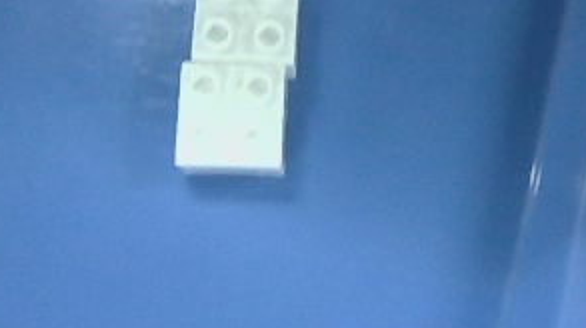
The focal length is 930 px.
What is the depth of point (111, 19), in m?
0.31
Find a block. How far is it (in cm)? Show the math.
Position in the image: (229, 133)
Opposite edges: (228, 172), (233, 62)
Size in the image = √((233 - 228)² + (172 - 62)²) = 110 px
Real size ≈ 3.3 cm
Depth = focal length × real size / size in the image = 930 × 3.3 / 110 = 27.9 cm
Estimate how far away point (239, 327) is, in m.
0.28
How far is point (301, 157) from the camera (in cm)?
29.7
